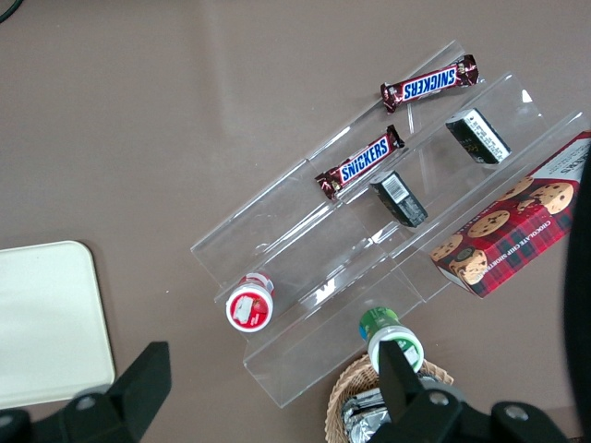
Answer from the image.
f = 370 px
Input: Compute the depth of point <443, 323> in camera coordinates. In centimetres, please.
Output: roughly 59.6 cm
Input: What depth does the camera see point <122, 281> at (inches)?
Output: roughly 22.9 in
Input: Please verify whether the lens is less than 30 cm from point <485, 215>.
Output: no
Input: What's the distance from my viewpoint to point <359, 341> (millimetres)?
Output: roughly 504 mm
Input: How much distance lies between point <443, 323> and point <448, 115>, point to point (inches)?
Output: roughly 12.9 in
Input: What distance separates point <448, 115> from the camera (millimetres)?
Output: roughly 542 mm
